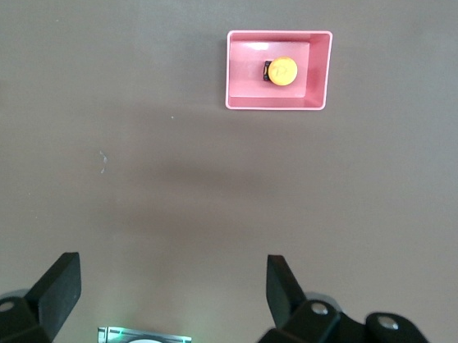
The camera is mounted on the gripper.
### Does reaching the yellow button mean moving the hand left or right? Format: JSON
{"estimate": "right"}

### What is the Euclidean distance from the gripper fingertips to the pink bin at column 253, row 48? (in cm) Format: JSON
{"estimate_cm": 42}

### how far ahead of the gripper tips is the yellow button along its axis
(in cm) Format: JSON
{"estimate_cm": 28}

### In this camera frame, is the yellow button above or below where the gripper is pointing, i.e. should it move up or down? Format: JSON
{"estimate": "up"}

